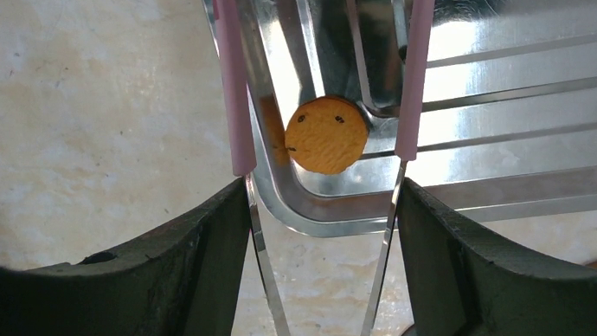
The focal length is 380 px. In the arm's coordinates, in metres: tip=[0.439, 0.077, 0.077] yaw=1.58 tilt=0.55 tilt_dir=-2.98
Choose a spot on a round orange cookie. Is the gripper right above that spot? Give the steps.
Round orange cookie: pixel (327, 126)
Spot straight below the gripper: (334, 143)
Error right in the image ~ -0.004 m
Error up in the image ~ 0.009 m
Image right, in the arm's axes = (cos(yaw), sin(yaw)) = (cos(1.58), sin(1.58)) = (-0.009, 1.000)
Image up, in the arm's axes = (-sin(yaw), cos(yaw)) = (-1.000, -0.009)
Move = error right * image right + error up * image up = -0.004 * (-0.009, 1.000) + 0.009 * (-1.000, -0.009) = (-0.009, -0.004) m
New position = tip + move = (0.439, 0.077) + (-0.009, -0.004) = (0.430, 0.073) m
Length of the move = sqrt((-0.009)**2 + (-0.004)**2) = 0.010 m
Lined up (within 0.02 m)? 0.010 < 0.02, so yes
